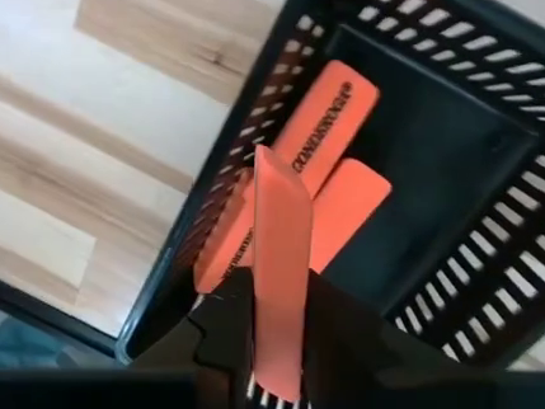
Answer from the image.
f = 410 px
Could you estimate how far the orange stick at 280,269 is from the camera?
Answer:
84 millimetres
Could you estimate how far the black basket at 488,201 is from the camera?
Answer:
164 millimetres
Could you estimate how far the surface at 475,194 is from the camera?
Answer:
165 millimetres
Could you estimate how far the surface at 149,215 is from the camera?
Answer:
186 millimetres
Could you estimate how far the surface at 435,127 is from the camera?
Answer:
158 millimetres
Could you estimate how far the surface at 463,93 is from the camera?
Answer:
153 millimetres
